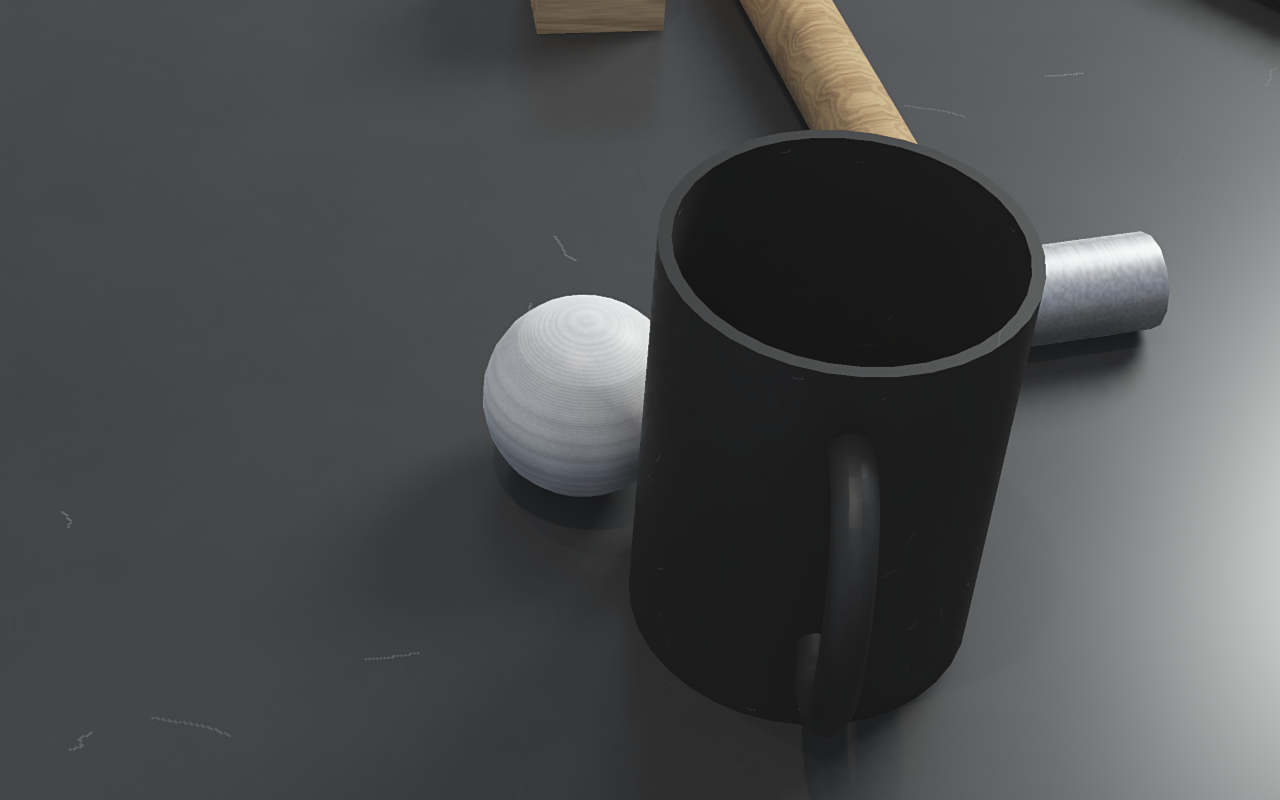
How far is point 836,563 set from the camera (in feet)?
1.49

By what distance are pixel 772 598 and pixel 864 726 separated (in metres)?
0.05

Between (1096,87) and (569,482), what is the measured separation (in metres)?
0.26

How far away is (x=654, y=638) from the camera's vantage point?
54.2 centimetres

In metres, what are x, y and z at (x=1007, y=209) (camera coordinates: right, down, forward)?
(0.079, -0.041, 0.502)

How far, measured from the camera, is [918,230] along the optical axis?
52.8 cm

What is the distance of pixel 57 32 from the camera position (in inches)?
28.18

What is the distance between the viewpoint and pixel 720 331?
18.37 inches

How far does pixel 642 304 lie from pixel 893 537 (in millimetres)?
164

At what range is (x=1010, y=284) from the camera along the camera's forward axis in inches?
19.94

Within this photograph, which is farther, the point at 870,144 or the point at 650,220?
the point at 650,220

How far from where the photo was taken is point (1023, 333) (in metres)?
0.48

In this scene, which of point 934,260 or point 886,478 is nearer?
point 886,478

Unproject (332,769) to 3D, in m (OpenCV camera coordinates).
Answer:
(-0.068, 0.082, 0.515)

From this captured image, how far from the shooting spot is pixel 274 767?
1.689 ft

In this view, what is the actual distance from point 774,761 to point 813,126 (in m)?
0.23

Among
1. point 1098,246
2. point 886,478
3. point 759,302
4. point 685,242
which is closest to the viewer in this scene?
point 886,478
